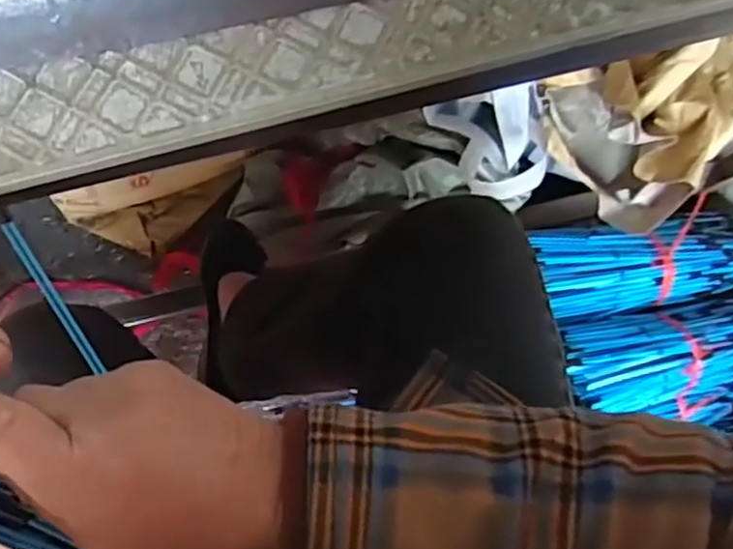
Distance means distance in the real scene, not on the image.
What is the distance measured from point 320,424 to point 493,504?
6.6 cm

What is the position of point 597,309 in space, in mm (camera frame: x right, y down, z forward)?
(270, 43, 922)

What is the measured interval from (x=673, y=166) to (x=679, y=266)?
17.5 centimetres

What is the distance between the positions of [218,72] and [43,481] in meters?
0.178

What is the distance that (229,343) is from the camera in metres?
0.780

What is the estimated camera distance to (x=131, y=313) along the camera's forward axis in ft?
3.197

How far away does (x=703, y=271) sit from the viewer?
0.924 metres

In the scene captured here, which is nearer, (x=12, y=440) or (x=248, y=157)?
(x=12, y=440)

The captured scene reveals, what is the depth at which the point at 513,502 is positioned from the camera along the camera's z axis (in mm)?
259

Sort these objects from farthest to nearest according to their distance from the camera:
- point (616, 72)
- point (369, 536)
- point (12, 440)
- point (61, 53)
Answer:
point (616, 72), point (61, 53), point (369, 536), point (12, 440)

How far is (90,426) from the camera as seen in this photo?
0.220m

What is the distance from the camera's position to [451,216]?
539 millimetres

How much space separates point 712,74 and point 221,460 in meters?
0.772

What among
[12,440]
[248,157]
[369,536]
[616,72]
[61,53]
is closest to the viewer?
[12,440]

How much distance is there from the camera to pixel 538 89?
2.873ft

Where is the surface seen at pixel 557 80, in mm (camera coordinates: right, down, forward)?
(213, -226, 874)

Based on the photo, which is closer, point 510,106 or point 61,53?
point 61,53

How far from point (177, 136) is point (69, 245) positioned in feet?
2.656

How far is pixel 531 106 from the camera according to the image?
87.6 centimetres

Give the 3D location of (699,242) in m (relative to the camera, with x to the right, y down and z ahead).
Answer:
(0.390, -0.039, 0.938)

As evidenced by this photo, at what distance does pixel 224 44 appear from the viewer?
0.294 meters

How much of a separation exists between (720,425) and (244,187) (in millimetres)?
717

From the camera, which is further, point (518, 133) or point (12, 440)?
point (518, 133)
